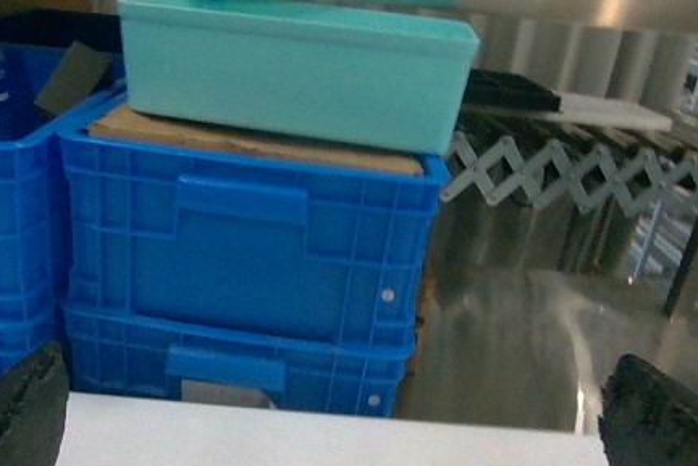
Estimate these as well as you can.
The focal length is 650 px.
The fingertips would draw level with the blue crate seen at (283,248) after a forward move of 0.38 m.
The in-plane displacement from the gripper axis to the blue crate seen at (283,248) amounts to 0.01 m left and 0.22 m down.
